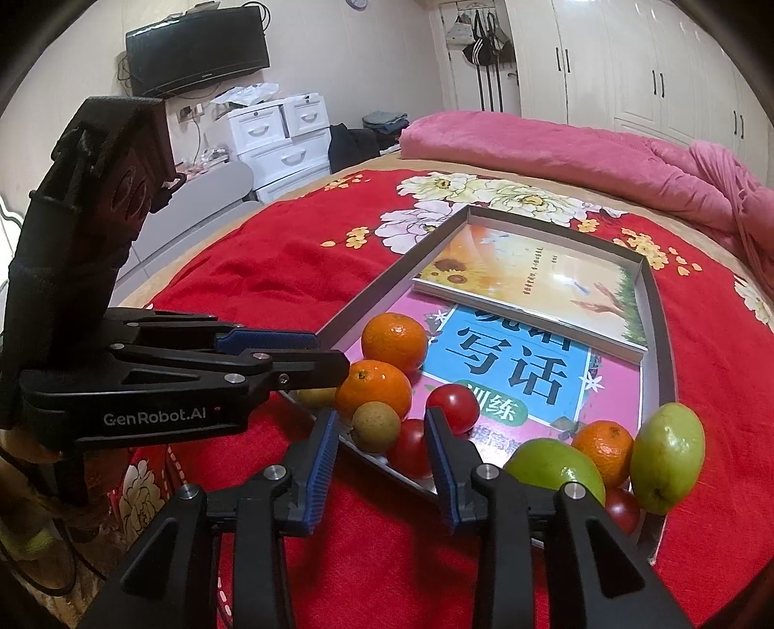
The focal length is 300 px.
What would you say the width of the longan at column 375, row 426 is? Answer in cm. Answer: Approx. 2.2 centimetres.
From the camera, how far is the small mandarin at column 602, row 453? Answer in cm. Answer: Approx. 10.3 centimetres.
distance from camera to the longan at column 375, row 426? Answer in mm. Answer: Approx. 123 millimetres.
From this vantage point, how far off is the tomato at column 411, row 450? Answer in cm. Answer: Approx. 12.8 centimetres.
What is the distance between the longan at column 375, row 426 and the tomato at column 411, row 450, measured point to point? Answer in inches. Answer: Approx. 0.9 inches.
